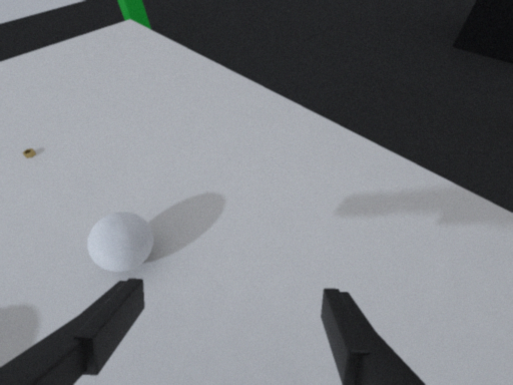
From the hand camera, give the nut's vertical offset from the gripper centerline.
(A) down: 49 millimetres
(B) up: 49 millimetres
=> B
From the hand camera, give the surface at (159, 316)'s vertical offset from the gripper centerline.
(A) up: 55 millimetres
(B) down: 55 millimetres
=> B
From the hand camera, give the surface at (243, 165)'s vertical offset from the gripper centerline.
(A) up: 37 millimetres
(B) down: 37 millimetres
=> A
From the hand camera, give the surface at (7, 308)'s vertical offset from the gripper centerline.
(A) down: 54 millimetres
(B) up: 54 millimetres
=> A
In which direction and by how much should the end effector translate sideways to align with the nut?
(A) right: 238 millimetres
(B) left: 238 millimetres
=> B
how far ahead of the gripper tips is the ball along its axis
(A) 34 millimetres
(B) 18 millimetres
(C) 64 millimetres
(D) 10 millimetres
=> C
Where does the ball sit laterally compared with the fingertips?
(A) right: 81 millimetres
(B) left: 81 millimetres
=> B
